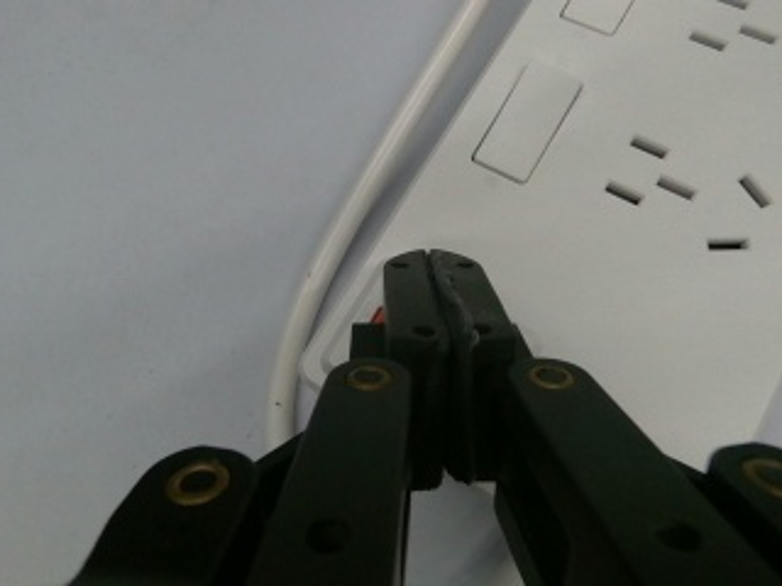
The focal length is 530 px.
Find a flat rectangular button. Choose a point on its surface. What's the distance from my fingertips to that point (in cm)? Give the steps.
Where the fingertips would meet: pixel (441, 302), depth ≈ 11.2 cm
Flat rectangular button: pixel (529, 120), depth ≈ 12.3 cm
Forward = object depth - fingertip depth = 12.3 - 11.2 = 1.1 cm
Right of the fingertips ≈ 2.2 cm
Down from the fingertips ≈ -4.2 cm
Straight-line distance = √(forward² + right² + down²) = √(1.1² + 2.2² + (-4.2)²) = 4.9 cm
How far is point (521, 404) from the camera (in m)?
0.070
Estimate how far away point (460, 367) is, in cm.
8.1
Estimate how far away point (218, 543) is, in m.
0.052
